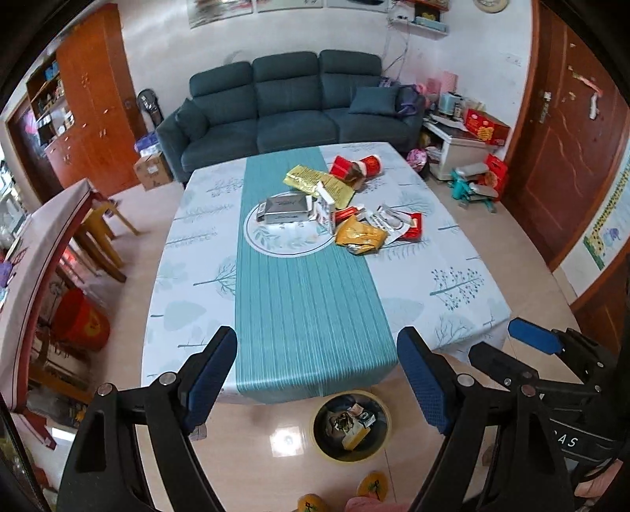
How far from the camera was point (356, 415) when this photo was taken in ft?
2.391

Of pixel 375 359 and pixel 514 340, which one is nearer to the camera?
pixel 375 359

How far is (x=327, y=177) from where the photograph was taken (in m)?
0.538

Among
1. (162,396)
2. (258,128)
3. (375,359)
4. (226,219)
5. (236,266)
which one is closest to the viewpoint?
(162,396)

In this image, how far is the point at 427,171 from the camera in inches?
64.09

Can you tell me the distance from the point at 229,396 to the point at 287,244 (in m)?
0.284

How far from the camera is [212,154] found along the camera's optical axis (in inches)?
58.31

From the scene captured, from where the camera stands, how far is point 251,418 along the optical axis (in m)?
0.801

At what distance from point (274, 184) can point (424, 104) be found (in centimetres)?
166.7

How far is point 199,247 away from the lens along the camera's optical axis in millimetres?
462

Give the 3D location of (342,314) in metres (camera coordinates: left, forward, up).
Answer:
(-0.043, 0.358, -0.072)

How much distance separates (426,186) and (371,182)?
148mm

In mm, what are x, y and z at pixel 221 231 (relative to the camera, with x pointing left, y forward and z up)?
(198, 487, 75)

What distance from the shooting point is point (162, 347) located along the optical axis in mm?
328

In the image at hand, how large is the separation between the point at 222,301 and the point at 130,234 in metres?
1.813

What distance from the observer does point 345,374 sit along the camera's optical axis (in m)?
0.308

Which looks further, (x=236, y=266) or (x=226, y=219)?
(x=226, y=219)

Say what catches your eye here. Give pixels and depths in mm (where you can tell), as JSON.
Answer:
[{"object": "yellow-rimmed bin", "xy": [351, 427], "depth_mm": 715}, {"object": "wooden door", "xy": [567, 130]}, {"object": "white carton", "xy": [326, 211], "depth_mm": 425}, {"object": "red bucket", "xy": [81, 321]}, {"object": "table", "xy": [453, 315], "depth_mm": 341}, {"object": "dark teal sofa", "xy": [288, 102], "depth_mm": 1759}]
